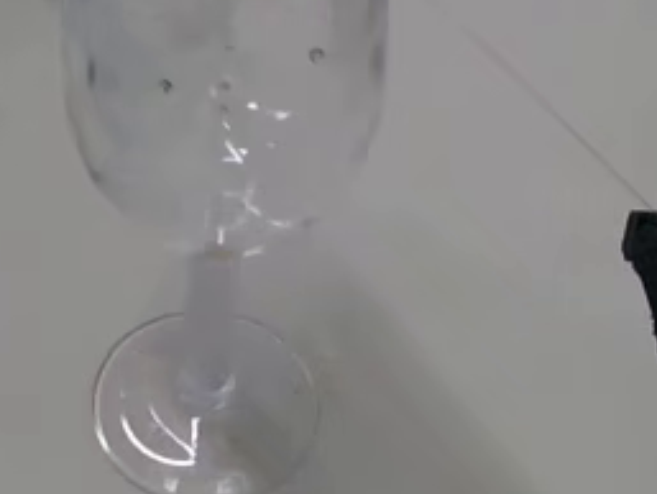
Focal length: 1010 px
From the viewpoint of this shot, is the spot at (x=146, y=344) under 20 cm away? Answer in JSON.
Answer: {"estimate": false}
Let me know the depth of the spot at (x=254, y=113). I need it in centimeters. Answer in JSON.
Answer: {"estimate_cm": 19.8}
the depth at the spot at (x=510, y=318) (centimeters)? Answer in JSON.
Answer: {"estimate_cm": 34.0}
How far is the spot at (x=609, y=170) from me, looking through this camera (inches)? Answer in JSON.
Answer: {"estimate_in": 15.5}
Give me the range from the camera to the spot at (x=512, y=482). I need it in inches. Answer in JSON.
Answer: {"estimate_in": 11.8}
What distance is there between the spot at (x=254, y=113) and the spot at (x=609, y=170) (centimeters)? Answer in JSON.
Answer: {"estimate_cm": 22.9}
